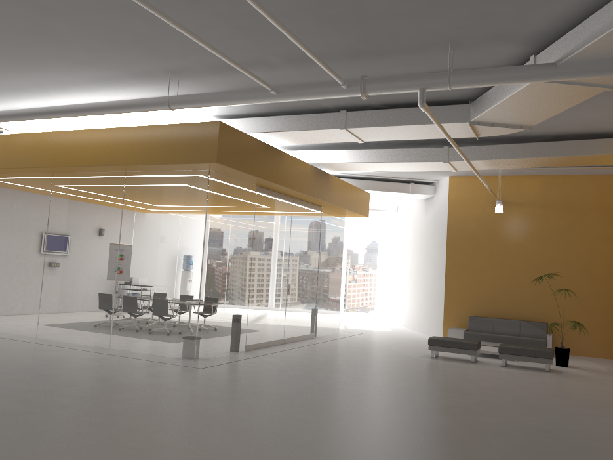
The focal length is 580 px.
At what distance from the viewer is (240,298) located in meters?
11.2

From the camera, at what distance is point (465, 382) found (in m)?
9.50

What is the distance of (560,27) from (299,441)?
17.2 ft

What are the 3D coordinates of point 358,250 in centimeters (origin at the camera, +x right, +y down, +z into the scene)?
(212, 83, 2391)

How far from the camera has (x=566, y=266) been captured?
579 inches

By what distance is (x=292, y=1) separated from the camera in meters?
6.22

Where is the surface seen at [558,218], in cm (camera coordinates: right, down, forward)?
(641, -30, 1489)

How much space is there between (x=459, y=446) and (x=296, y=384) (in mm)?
3105

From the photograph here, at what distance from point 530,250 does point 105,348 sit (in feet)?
34.7

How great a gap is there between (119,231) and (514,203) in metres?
10.1

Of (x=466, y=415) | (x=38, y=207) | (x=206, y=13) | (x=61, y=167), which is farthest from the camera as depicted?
(x=38, y=207)

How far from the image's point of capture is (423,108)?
23.9 ft

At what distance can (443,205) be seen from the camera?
1641cm

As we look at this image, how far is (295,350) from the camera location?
1208 centimetres

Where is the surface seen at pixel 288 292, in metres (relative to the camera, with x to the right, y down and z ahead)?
(-0.40, 1.42, 13.14)

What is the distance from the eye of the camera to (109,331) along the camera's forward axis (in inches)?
419

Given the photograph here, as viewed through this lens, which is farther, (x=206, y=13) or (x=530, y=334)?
(x=530, y=334)

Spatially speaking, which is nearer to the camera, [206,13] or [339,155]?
[206,13]

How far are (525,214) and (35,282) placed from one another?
38.7 ft

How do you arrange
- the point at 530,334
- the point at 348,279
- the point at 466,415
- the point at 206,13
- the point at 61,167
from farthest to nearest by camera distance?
the point at 348,279, the point at 530,334, the point at 61,167, the point at 466,415, the point at 206,13

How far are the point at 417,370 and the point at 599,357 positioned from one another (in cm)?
639

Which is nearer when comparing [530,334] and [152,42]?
[152,42]

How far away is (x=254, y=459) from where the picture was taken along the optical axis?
4.99m
